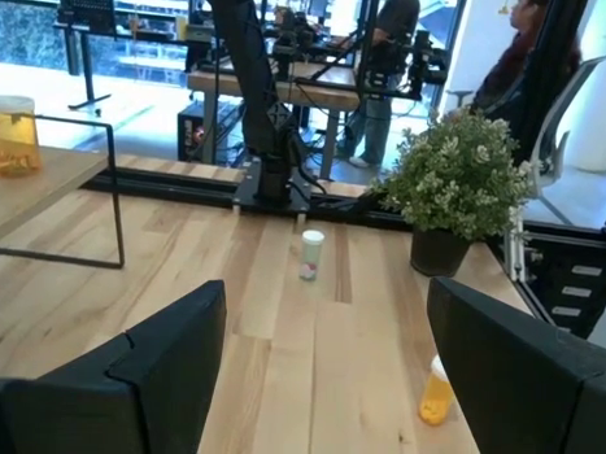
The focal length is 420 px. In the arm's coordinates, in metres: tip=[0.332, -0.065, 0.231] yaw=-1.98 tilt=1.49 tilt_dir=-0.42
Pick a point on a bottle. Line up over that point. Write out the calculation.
Bottle: at (5, 110)
Going straight down, the gripper lands: below the image
Error right in the image ≈ -0.249 m
Error up in the image ≈ 0.269 m
Image right, in the arm's axes = (cos(yaw), sin(yaw)) = (cos(-1.98), sin(-1.98)) = (-0.398, -0.917)
Image up, in the arm's axes = (-sin(yaw), cos(yaw)) = (0.917, -0.398)
Move = error right * image right + error up * image up = -0.249 * (-0.398, -0.917) + 0.269 * (0.917, -0.398) = (0.346, 0.121) m
Target = tip + move = (0.332, -0.065) + (0.346, 0.121) = (0.678, 0.056) m
Distance to move = sqrt(0.346^2 + 0.121^2) = 0.367 m
Lined up already (within 0.02 m)? 0.367 >= 0.02, so no
